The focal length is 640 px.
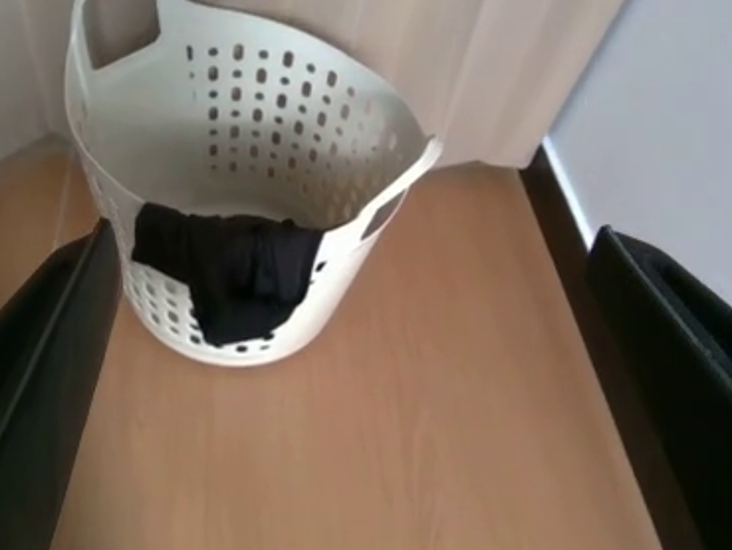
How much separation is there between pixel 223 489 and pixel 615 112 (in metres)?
0.812

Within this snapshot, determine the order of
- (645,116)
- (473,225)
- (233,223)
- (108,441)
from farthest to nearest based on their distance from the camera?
1. (473,225)
2. (645,116)
3. (108,441)
4. (233,223)

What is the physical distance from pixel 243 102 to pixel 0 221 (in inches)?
17.26

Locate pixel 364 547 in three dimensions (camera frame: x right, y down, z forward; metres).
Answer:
(-0.004, 0.344, 0.810)

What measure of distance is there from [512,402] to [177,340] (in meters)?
0.505

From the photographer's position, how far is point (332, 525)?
0.817 meters

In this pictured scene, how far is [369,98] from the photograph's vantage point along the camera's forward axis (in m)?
0.878

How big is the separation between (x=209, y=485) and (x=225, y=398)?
12.4cm

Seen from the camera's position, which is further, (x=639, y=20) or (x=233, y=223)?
(x=639, y=20)

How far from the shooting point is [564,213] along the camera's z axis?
3.778ft

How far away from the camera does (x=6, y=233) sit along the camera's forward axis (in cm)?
97.5

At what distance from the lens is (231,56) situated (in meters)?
0.906

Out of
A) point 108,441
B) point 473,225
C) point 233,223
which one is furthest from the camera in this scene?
point 473,225

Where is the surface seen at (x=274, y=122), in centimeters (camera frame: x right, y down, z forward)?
(-14.2, -23.5, 98.5)

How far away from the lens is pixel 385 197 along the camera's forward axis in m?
0.618

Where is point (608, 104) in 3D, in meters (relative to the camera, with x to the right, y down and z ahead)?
(0.380, -0.270, 1.055)

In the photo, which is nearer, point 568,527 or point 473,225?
point 568,527

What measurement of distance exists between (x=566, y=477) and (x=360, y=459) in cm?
29.8

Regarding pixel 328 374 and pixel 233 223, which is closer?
pixel 233 223

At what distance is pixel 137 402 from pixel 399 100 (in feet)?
1.754

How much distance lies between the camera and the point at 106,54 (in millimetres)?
917

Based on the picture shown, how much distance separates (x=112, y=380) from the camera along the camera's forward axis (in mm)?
864

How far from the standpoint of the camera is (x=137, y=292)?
2.699ft
